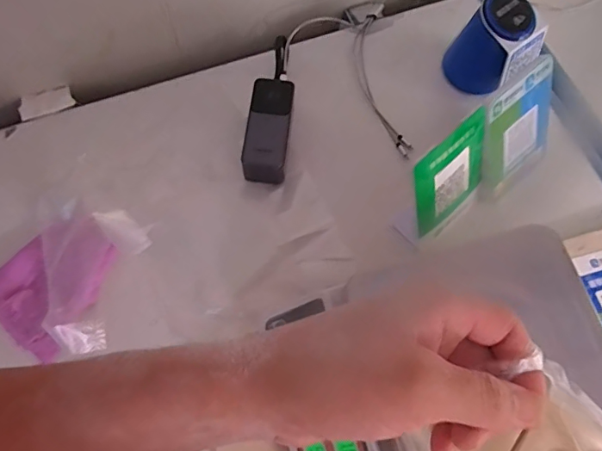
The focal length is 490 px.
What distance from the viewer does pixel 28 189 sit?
60.2cm

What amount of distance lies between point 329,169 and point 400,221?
0.117m

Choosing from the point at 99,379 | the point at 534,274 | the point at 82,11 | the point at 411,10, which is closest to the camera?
the point at 99,379

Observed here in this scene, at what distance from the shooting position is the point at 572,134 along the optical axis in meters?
0.712

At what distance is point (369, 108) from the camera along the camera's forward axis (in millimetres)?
688

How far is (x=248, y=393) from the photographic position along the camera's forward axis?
213 mm

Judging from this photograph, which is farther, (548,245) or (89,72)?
(89,72)

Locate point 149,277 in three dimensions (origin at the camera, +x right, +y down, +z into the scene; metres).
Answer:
(-0.183, 0.063, 0.585)

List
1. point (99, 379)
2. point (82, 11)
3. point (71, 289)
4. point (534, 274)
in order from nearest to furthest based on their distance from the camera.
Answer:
point (99, 379) < point (534, 274) < point (71, 289) < point (82, 11)

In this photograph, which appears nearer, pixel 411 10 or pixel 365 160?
pixel 365 160

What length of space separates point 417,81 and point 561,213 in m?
0.268

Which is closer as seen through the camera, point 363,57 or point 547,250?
point 547,250

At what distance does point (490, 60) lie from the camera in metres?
0.630

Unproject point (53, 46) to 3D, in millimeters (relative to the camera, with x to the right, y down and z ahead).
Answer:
(-327, -237, 636)

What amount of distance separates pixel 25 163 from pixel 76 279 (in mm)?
199

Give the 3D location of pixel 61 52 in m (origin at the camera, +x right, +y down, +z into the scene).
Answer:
(-0.324, -0.234, 0.650)

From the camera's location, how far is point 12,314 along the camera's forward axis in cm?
54.6

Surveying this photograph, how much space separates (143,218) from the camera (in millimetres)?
594

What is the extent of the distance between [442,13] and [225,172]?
44.0 cm

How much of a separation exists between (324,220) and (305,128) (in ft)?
0.481

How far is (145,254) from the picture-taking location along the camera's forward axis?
0.591 meters

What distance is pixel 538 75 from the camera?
55.6 cm

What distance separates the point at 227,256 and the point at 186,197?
0.093 meters
